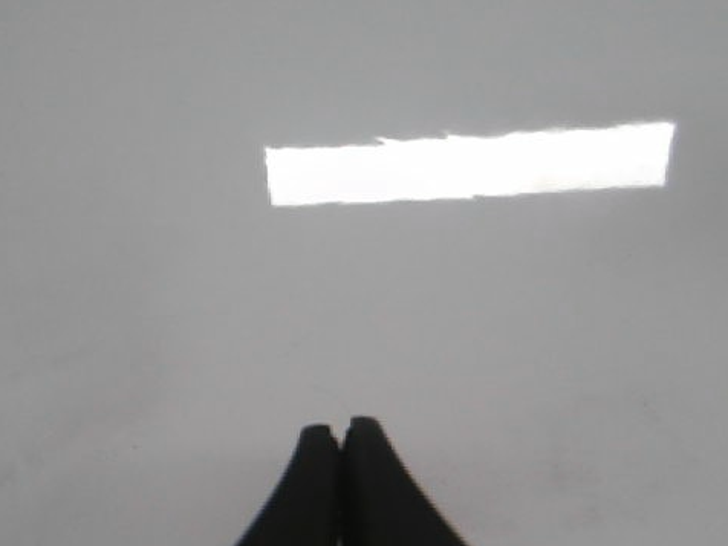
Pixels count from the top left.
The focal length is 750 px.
I need to know which of the surface at (569, 540) and the surface at (727, 124) is farther from the camera.
Answer: the surface at (727, 124)
Can you tell how far the surface at (484, 474) is from the camera? Measure in millimetres.
Answer: 246 mm
depth from camera for the surface at (283, 390)
Measure in millimetres.
Answer: 259 mm
Depth reading at the surface at (162, 242)? Measure in millimetres.
Answer: 281 mm
For the log: distance between the surface at (484, 474) and the surface at (525, 127)? Measure in millimetres.
Answer: 130 mm
How far off is the surface at (525, 127) from whoever took this picture? Measure in millimetres.
Answer: 288 mm
Where along the depth axis is the surface at (632, 126), counting from the camera? Measure in millimetres.
Answer: 285 mm
